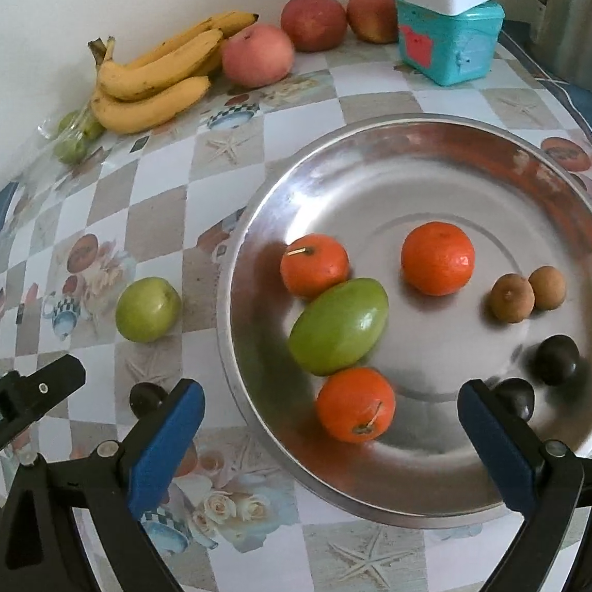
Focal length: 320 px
- Across, is the green mango @ (340, 326) bigger than 0.88 in?
- Yes.
- Report the depth value at the green mango @ (340, 326). Measure in inches. Roughly is fine.
- 6 in.
- Tell me the actual length of the green mango @ (340, 326). Measure in inches. Roughly is fine.
- 2 in.
- Compute the depth of the plate @ (374, 179) in camera coordinates. Measure in inches. Roughly is fine.
- 8 in.
